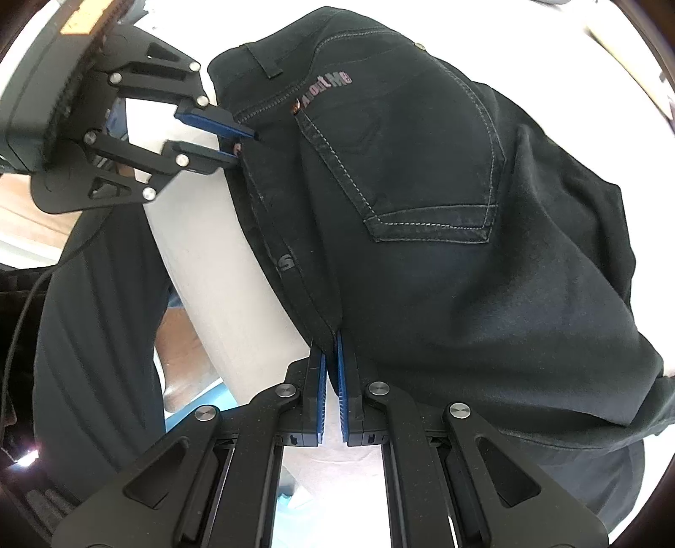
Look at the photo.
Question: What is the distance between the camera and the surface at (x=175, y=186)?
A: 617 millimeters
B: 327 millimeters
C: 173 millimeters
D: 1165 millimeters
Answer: C

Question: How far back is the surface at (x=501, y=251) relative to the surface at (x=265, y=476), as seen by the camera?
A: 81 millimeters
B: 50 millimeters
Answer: A

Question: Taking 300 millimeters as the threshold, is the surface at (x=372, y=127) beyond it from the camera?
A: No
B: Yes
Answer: A

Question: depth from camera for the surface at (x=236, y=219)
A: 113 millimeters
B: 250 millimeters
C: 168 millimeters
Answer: C

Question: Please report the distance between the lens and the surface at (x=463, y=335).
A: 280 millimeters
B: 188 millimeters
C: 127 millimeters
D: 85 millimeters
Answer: C

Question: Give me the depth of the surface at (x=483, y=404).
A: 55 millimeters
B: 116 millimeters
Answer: B

